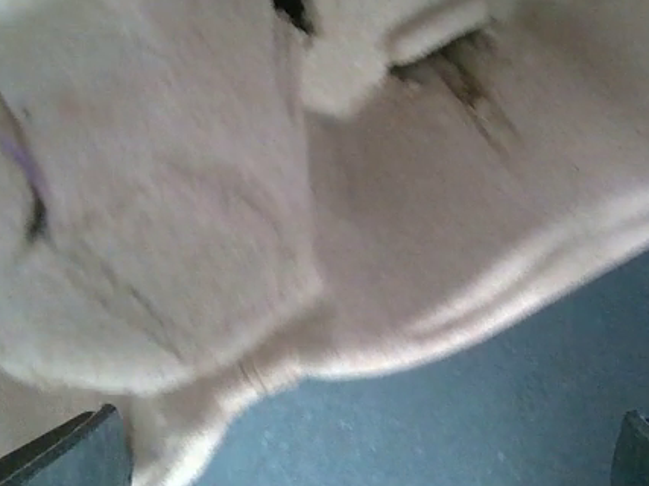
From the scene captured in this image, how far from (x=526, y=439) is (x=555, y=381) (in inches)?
0.88

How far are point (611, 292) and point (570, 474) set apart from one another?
6.9 cm

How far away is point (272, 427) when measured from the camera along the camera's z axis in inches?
6.73

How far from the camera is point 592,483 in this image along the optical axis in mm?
201

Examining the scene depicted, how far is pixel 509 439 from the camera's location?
0.614ft

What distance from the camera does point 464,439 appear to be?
0.184 metres

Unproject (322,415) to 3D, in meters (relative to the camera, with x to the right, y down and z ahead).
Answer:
(0.000, 0.050, 0.172)

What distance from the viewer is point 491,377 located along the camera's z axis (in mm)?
177

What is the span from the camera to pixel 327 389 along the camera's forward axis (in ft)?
0.554

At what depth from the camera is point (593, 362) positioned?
0.181m

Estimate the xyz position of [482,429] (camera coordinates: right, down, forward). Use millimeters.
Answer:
(50, 58, 184)

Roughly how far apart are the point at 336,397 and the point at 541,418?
69 mm

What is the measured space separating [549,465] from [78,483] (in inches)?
6.36

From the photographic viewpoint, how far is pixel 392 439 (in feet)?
0.589

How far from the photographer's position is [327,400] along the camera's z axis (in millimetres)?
170

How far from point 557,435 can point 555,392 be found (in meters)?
0.017

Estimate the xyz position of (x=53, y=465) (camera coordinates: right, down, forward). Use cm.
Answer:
(-3.4, 2.8, 7.7)
